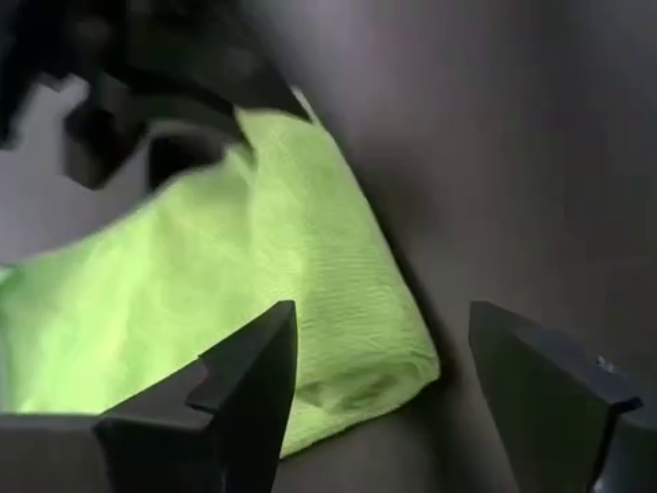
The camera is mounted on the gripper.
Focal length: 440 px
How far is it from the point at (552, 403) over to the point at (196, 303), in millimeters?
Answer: Approximately 165 mm.
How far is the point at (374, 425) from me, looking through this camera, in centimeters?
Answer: 15.4 cm or so.
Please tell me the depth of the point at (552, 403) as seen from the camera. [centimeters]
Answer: It's 7.3 cm away.
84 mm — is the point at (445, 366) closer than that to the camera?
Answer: no
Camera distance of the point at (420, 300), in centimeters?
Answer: Maybe 16.5 cm.
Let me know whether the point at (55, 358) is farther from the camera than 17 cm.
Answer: yes
